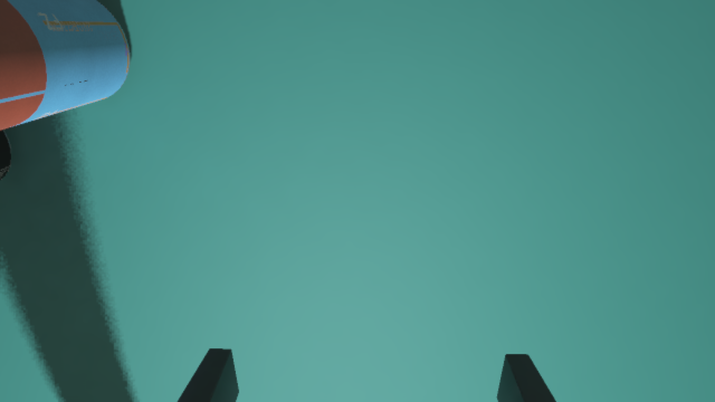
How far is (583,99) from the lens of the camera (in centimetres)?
22.2

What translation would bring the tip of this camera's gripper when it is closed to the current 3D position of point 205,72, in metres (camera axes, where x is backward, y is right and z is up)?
(-0.109, -0.082, 0.111)

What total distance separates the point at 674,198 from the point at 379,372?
226 millimetres

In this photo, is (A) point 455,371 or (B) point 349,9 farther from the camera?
(A) point 455,371

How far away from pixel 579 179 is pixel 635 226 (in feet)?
0.176

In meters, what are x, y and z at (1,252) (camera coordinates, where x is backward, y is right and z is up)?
(-0.249, -0.221, -0.032)

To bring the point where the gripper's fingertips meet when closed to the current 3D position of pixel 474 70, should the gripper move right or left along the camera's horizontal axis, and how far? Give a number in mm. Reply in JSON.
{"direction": "right", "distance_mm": 60}

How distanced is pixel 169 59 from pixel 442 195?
0.168 metres

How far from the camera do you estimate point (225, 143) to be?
8.89 inches

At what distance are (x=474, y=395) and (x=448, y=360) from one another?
4.4 cm

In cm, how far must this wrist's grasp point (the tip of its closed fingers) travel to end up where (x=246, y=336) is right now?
20.3

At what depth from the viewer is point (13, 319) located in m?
0.270

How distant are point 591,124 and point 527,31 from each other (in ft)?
0.216

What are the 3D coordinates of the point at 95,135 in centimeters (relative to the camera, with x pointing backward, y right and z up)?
(-22.2, -14.5, 3.6)

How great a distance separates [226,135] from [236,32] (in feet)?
0.178

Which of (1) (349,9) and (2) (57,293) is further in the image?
(2) (57,293)

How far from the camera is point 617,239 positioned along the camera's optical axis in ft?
0.847

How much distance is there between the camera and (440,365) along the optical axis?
297 millimetres

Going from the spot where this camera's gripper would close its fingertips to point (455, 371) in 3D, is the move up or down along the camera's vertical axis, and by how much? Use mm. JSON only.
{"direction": "down", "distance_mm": 83}

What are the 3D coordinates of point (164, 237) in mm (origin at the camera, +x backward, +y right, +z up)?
(-248, -119, -22)

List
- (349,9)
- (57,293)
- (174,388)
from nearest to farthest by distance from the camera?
(349,9) → (57,293) → (174,388)

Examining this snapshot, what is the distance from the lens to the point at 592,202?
24.7 cm

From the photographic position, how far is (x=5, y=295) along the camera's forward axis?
0.262 meters

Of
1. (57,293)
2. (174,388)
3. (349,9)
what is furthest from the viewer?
(174,388)

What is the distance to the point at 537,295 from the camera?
0.899 ft

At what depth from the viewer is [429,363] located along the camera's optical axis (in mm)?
296

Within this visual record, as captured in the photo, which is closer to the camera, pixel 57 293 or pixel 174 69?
pixel 174 69
